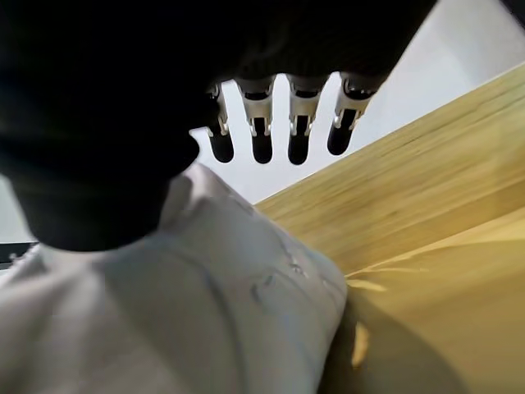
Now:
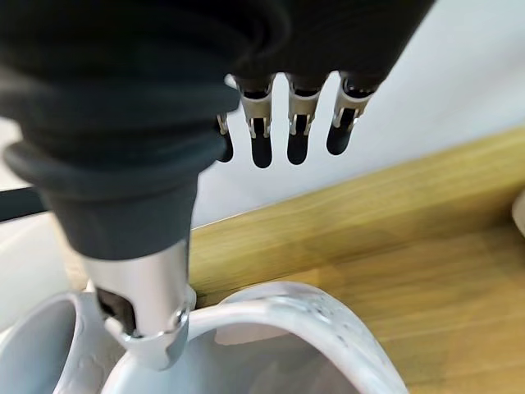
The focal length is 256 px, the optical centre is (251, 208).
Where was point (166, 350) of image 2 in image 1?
moved
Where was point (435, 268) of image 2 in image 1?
out of view
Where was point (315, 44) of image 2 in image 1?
on the gripper
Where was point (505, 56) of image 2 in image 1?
out of view
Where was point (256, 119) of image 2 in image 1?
on the gripper
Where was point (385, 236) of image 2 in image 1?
out of view
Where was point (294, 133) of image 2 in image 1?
on the gripper
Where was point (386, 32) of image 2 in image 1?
on the gripper
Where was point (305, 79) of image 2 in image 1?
on the gripper
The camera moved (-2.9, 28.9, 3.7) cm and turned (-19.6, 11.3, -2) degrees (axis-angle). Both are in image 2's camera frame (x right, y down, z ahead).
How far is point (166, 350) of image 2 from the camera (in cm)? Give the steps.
In image 1: it moved, so can't triangulate
Estimated depth: about 7.6 cm
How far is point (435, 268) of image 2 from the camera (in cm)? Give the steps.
In image 1: out of view, so can't triangulate
Estimated depth: about 20.2 cm
